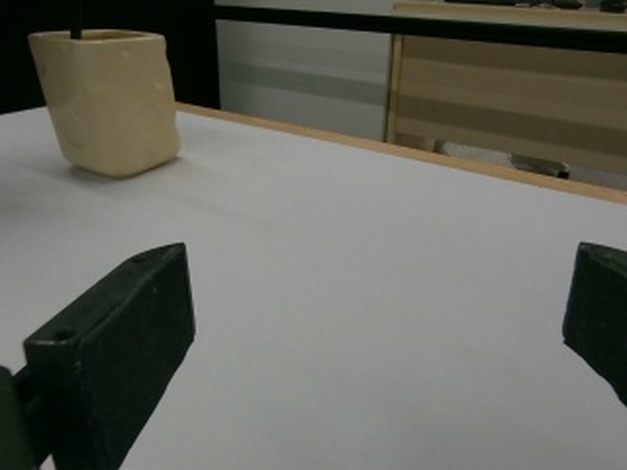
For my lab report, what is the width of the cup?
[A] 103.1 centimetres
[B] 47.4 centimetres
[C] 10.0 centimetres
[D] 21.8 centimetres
[C] 10.0 centimetres

